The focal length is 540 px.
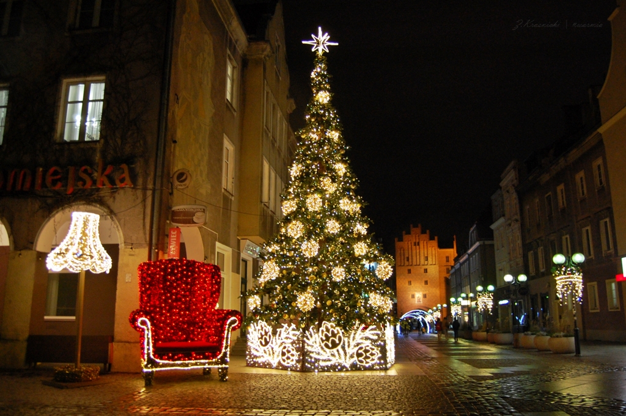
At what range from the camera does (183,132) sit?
14047mm

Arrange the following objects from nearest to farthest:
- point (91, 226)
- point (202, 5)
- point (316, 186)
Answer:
point (91, 226) → point (316, 186) → point (202, 5)

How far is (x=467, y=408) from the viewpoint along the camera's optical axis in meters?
7.47

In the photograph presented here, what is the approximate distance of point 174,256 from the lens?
42.0ft

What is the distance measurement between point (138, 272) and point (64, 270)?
391 cm

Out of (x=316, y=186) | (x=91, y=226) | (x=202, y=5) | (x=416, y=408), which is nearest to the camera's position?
(x=416, y=408)

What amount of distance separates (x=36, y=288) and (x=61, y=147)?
3533 mm

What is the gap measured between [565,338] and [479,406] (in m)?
11.7

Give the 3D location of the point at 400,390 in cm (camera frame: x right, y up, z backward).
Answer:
(147, -306, -905)

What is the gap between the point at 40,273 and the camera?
13.1 meters

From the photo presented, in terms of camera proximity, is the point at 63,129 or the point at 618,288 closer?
the point at 63,129

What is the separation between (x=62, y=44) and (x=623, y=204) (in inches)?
936

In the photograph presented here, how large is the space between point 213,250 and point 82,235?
5.91 metres

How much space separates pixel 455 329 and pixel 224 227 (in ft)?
68.1

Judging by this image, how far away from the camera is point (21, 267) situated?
13055mm

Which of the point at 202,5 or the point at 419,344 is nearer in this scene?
the point at 202,5

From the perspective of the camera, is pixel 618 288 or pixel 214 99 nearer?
pixel 214 99

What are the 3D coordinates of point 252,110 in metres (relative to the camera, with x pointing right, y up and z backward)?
(-2.21, 3.59, -19.83)

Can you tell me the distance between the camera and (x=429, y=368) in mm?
13078

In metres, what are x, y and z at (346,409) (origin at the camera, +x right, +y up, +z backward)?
(0.46, -2.72, -7.29)

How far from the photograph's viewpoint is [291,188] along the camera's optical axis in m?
13.8

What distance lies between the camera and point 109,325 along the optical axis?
14.3 m

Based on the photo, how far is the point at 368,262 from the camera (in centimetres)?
1311
